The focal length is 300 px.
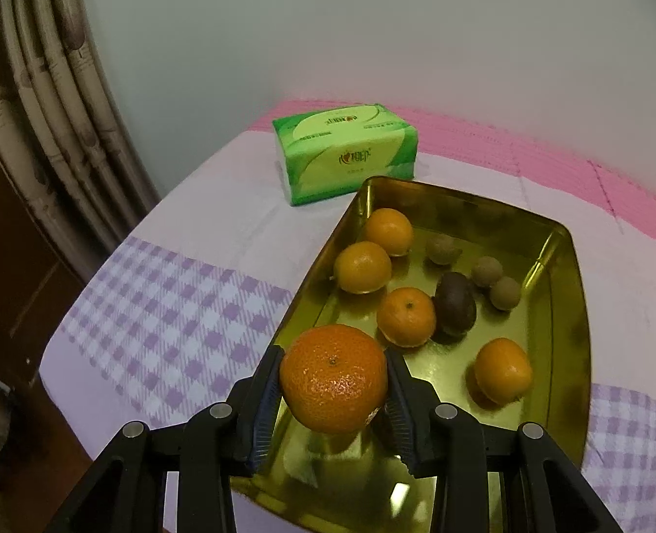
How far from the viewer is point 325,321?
204mm

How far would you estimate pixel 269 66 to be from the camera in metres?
0.473

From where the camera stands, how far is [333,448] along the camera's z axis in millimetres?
153

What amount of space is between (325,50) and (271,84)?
13.8 centimetres

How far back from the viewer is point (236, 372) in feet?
0.616

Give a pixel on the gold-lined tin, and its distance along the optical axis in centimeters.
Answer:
(569, 315), 15.4 centimeters

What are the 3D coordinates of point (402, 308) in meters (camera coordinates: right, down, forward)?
(0.045, 0.026, 0.176)

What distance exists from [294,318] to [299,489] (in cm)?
10.3

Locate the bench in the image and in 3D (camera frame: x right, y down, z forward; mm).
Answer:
[174,306], at (-129, 33, 228)

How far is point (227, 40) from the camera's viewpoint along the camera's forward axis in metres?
0.446

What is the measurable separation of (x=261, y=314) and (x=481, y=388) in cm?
15.9

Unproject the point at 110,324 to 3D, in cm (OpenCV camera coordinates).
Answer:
(-20.2, 5.2, 22.2)

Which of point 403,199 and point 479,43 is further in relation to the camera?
point 479,43

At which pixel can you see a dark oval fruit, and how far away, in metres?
[453, 304], 0.172 metres

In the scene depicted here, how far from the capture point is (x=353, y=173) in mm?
281

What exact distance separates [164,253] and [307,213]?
0.150m

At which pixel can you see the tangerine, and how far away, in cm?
(333, 379), 9.2 cm

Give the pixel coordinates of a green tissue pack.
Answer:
(345, 157)

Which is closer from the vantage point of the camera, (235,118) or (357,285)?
(357,285)

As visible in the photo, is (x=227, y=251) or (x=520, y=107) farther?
(x=520, y=107)

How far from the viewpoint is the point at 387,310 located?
181mm

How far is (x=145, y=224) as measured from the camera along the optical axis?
31.0cm
